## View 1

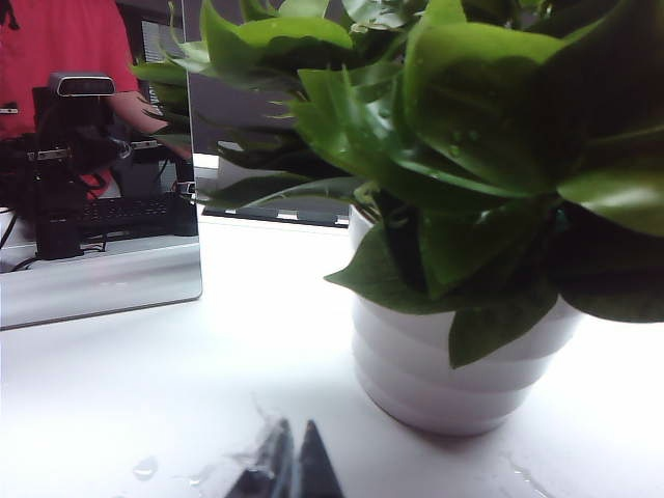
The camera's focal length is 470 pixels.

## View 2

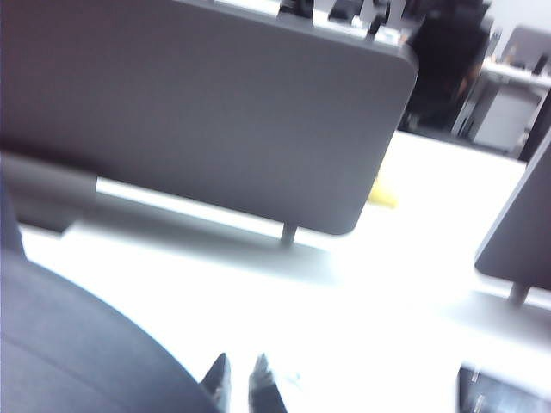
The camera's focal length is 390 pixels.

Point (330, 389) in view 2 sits 44.3 centimetres from the camera.
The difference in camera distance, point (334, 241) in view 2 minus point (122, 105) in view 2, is 11.5 centimetres.
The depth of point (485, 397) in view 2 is 44.1 centimetres.
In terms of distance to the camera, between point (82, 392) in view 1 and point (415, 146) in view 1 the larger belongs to point (82, 392) in view 1.
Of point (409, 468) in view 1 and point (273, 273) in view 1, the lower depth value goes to point (409, 468) in view 1.
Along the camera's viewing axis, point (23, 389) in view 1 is 29.2 centimetres out.
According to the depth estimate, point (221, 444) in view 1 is 27.1 centimetres from the camera.
